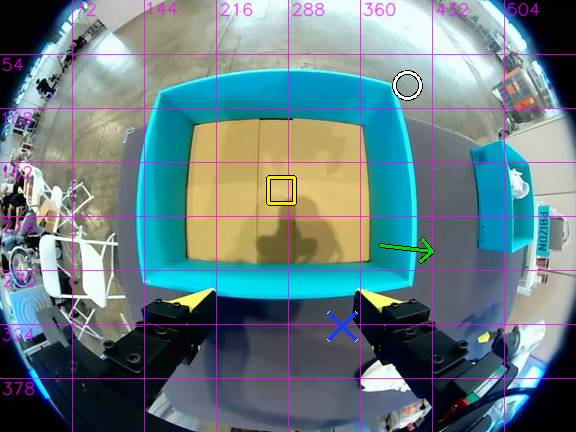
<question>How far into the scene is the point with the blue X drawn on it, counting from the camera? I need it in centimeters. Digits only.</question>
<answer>34.4</answer>
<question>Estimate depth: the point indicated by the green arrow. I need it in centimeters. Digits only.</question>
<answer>34.5</answer>
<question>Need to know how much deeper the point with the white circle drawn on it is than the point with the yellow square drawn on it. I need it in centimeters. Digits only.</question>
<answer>76.9</answer>
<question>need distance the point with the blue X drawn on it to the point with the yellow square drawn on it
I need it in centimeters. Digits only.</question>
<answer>30.5</answer>
